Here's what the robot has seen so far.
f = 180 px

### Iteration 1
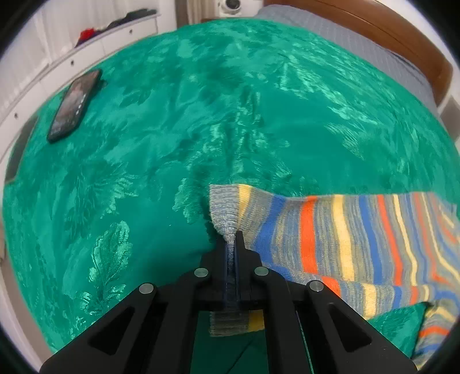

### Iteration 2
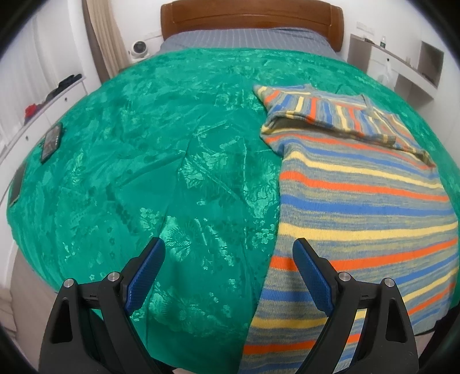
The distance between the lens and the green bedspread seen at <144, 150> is 22 centimeters.
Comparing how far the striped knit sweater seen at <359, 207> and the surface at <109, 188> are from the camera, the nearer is the striped knit sweater seen at <359, 207>.
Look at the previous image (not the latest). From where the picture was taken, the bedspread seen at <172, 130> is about 14 centimeters away.
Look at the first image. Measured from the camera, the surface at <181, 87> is 18 centimeters away.
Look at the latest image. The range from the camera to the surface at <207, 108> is 27 centimeters.
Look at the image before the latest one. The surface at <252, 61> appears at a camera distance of 21 centimeters.
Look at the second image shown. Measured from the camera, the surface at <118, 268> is 13 centimeters away.
